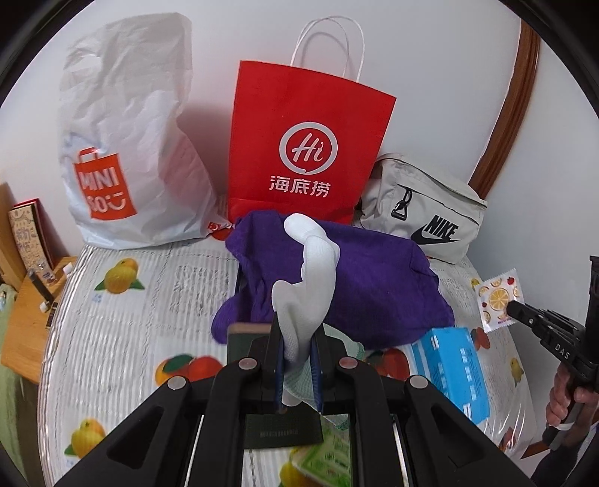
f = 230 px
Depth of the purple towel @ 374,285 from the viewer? 36.3 centimetres
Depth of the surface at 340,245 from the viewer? 40.5 centimetres
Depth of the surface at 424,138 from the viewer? 44.5 centimetres
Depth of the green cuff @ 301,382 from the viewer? 10.9 centimetres
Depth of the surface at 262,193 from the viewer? 35.7 centimetres
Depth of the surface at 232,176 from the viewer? 33.0 centimetres
